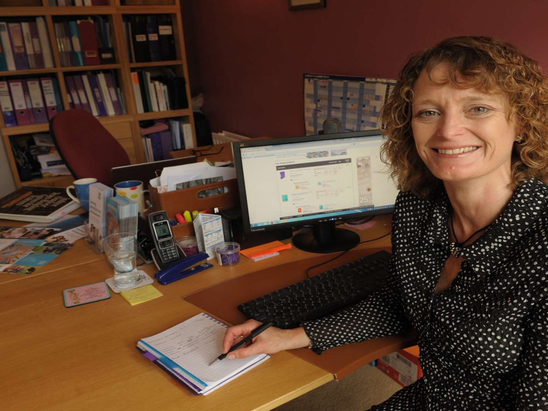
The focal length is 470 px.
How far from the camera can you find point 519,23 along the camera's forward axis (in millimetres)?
1888

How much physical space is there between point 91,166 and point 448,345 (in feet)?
7.99

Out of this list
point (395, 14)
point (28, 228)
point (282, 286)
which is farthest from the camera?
point (395, 14)

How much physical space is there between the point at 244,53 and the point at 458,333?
10.6 ft

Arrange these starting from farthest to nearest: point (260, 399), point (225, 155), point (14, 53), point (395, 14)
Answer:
point (14, 53), point (225, 155), point (395, 14), point (260, 399)

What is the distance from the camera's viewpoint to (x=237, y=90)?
4.01 m

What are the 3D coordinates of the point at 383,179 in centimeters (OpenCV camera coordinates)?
(39, -9, 166)

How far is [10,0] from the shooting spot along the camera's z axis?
3.56 meters

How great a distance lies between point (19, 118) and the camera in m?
3.83

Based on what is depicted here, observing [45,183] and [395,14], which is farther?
[45,183]

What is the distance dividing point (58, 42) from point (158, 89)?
0.84 metres

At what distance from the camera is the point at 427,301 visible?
43.5 inches

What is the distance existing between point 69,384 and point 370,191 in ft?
3.58

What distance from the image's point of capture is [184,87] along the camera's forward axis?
428 centimetres

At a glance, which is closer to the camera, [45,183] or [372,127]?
[372,127]

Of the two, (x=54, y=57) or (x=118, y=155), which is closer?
(x=118, y=155)

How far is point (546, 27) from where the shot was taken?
1.81 meters

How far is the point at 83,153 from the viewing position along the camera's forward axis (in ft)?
9.42

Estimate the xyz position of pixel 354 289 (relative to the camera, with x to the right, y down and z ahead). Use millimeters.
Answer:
(237, 246, 1374)

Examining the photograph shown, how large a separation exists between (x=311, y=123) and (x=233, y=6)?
52.2 inches

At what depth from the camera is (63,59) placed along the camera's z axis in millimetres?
3848

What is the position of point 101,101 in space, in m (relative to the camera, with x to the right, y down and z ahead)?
(-1.46, -0.88, 4.07)

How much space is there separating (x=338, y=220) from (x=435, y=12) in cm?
120
